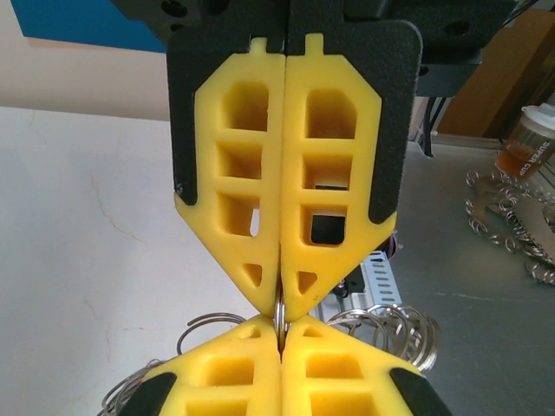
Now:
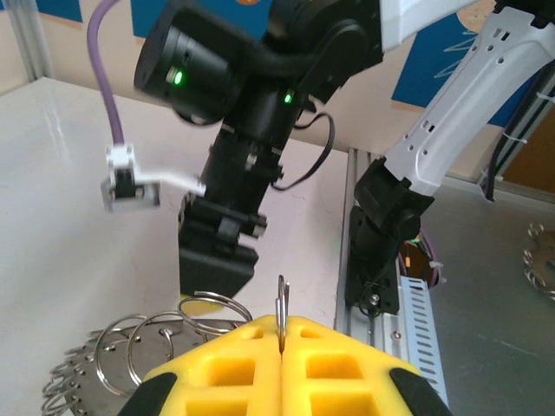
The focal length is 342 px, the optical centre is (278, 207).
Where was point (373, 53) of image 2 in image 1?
moved
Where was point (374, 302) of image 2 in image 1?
[340, 285]
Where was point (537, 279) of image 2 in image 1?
[479, 226]
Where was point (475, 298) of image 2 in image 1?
[430, 257]
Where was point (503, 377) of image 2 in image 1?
[464, 327]
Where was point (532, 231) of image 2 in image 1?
[470, 180]
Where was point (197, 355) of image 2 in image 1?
on the gripper
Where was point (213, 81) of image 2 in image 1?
moved
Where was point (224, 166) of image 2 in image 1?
moved
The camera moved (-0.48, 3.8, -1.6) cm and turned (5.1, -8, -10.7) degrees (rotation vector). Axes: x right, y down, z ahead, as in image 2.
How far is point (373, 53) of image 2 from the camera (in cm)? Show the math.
In image 1: it moved, so can't triangulate
Estimated depth ~ 24.3 cm
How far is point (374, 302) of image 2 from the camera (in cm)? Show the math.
In image 1: (340, 285)
Lens distortion: small
Without the rotation = (340, 285) rotated by (-5.1, 8, 10.7) degrees = (373, 336)
Parallax in y = 336 - 302 = 34 px
Pixels from centre = 336 - 207 = 129 px
Depth = (focal length * move down - pixels from centre * move ahead) / parallax = (342 * 3.8 - 129 * (-1.6)) / 34 = (1299.6 - (-206.4)) / 34 = 1506 / 34 = 44.3 cm
